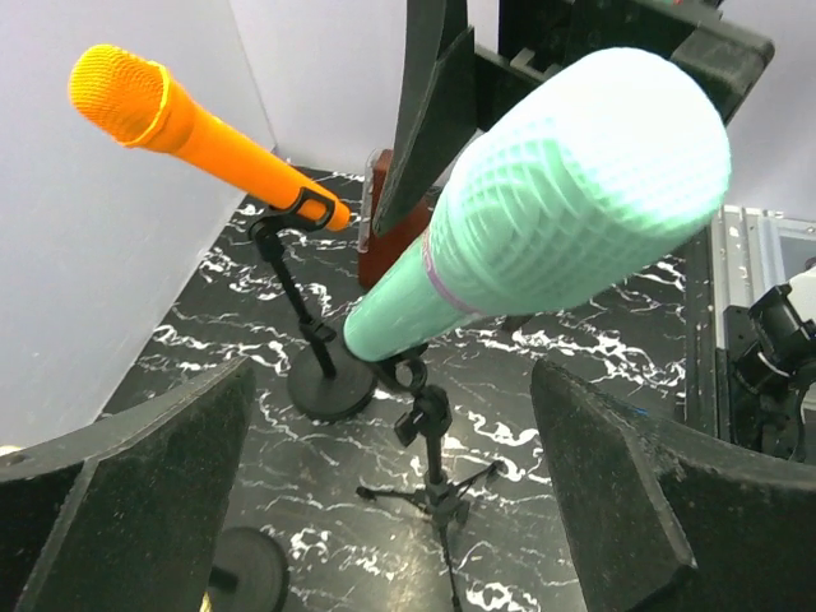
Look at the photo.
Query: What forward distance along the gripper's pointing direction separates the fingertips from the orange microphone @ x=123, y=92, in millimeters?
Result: Roughly 172 millimeters.
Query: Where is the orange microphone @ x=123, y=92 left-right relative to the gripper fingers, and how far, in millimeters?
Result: Left: 144 millimeters.
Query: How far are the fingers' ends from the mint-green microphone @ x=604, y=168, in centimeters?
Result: Roughly 8.8 centimeters.
